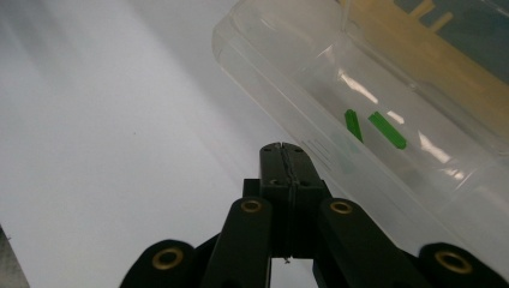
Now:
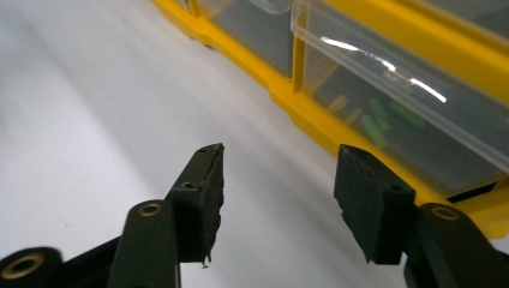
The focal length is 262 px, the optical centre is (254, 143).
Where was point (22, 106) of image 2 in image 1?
[73, 18]
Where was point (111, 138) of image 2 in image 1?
[165, 51]
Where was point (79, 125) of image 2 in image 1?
[132, 37]
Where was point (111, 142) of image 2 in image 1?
[165, 54]
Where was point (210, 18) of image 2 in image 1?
out of view
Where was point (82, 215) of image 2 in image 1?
[143, 124]
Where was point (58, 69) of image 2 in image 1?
out of view
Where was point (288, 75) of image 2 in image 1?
out of view
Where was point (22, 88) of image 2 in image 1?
[71, 0]
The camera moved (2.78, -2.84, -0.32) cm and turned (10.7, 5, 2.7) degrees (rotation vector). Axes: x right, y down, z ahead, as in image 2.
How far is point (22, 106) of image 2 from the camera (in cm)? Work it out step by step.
Match in image 1: (73, 18)
Lens distortion: small
Without the rotation = (73, 18) rotated by (-10.7, -5, -2.7) degrees = (46, 77)
Parallax in y = 77 - 106 = -29 px
Pixels from centre = 77 - 143 = -66 px
Depth = (focal length * move down - pixels from centre * move ahead) / parallax = (262 * (-2.84) - (-66) * (-0.32)) / (-29) = (-744.08 - 21.12) / (-29) = -765.2 / (-29) = 26.4 cm
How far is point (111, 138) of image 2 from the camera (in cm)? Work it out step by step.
Match in image 1: (165, 51)
Lens distortion: small
Without the rotation = (165, 51) rotated by (-10.7, -5, -2.7) degrees = (140, 106)
Parallax in y = 106 - 138 = -32 px
Pixels from centre = 106 - 143 = -37 px
Depth = (focal length * move down - pixels from centre * move ahead) / parallax = (262 * (-2.84) - (-37) * (-0.32)) / (-32) = (-744.08 - 11.84) / (-32) = -755.92 / (-32) = 23.6 cm
